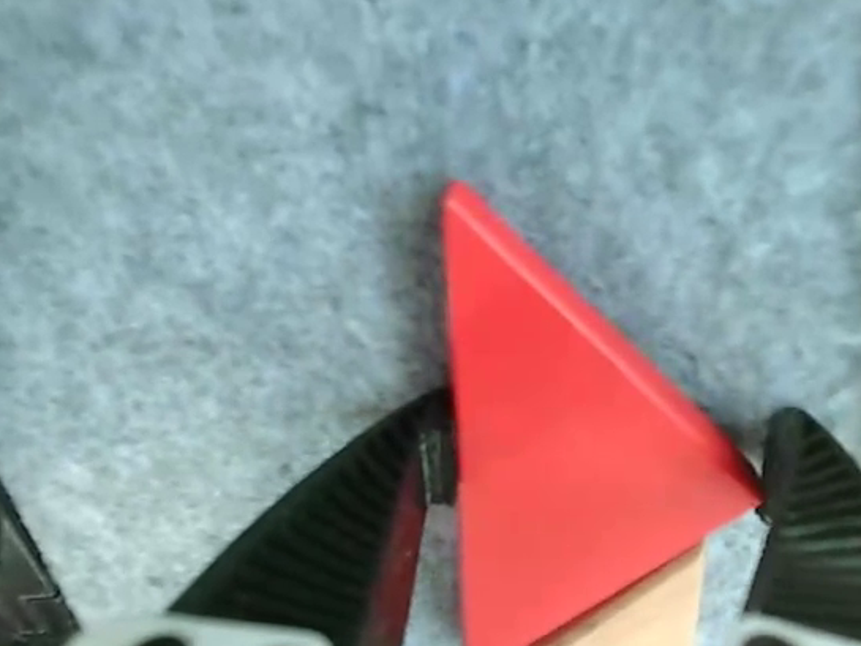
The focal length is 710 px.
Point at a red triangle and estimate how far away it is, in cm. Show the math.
Location: (597, 474)
Opposite edges: (457, 422), (700, 410)
Size in the image = √((700 − 457)² + (422 − 410)²) = 243 px
Real size ≈ 3.7 cm
Depth = focal length × real size ÷ size in the image = 710 × 3.7 ÷ 243 = 10.8 cm
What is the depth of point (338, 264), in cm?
10.6
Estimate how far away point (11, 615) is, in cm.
13.9
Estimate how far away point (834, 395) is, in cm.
11.2
